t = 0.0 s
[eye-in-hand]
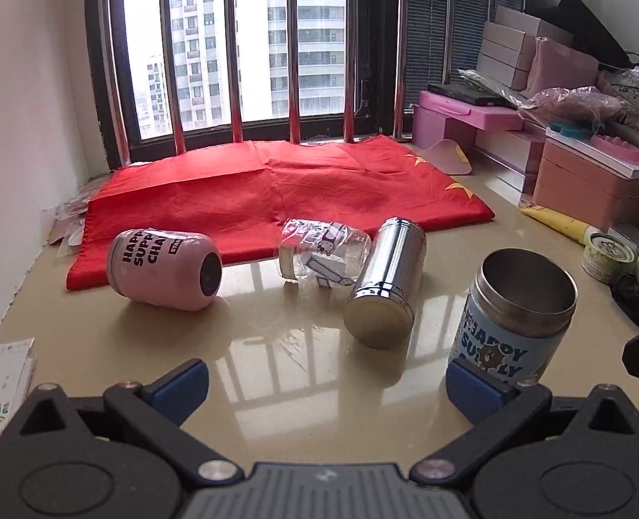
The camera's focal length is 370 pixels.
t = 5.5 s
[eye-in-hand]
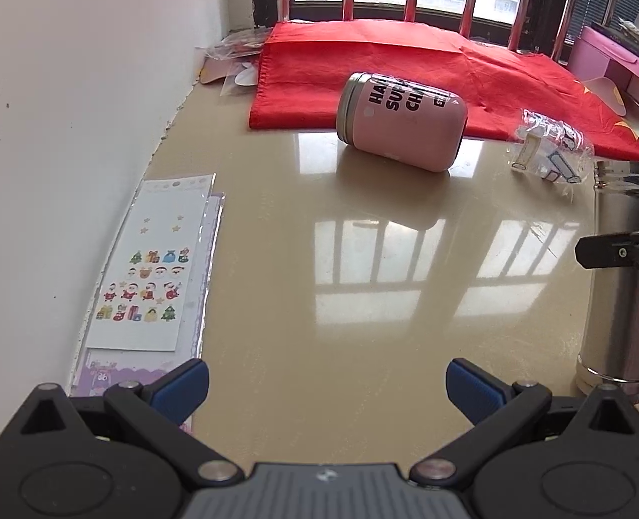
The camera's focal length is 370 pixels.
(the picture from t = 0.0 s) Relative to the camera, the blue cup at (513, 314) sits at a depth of 21 centimeters.
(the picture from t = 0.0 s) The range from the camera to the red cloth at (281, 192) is 58 centimeters.
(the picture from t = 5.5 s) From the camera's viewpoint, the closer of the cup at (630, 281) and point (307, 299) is the cup at (630, 281).
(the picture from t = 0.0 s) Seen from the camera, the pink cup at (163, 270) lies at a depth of 35 centimeters.
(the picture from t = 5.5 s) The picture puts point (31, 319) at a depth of 18 centimeters.
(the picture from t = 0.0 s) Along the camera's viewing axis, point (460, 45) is 81 centimeters out.
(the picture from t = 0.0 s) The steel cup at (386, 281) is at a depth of 32 centimeters.
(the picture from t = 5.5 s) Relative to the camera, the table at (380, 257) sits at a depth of 29 centimeters.
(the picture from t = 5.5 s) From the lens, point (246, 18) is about 72 centimeters away.
